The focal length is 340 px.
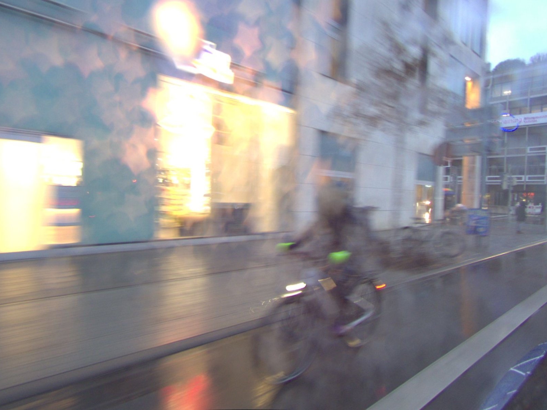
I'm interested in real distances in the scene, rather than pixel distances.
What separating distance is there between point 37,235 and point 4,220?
611 mm

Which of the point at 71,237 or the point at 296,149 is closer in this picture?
the point at 71,237

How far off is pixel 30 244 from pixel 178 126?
4.04 metres

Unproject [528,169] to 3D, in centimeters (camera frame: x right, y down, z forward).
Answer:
(3664, -489, 5164)

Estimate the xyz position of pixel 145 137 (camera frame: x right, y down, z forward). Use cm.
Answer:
(-302, -155, 782)

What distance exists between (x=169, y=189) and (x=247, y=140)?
224 inches

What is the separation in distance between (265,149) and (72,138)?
302 inches

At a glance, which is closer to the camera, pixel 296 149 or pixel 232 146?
pixel 296 149

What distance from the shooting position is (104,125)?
7168mm

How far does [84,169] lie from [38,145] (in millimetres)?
952

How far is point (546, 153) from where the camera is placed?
168 feet

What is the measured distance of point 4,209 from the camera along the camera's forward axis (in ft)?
19.6

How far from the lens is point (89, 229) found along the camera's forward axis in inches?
277

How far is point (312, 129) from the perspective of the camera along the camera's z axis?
1145 centimetres

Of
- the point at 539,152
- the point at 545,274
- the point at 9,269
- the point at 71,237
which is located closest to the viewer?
the point at 9,269

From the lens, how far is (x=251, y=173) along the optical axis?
10257 mm

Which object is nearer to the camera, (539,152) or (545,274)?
(545,274)

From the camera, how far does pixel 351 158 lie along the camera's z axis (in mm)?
13265

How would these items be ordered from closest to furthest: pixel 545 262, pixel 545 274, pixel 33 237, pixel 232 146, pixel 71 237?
pixel 33 237, pixel 71 237, pixel 545 274, pixel 545 262, pixel 232 146

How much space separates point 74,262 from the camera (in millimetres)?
6577

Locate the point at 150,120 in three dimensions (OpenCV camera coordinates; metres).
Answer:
(-2.93, -1.95, 7.87)

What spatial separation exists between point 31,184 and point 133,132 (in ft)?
7.63

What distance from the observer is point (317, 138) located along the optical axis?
38.4ft
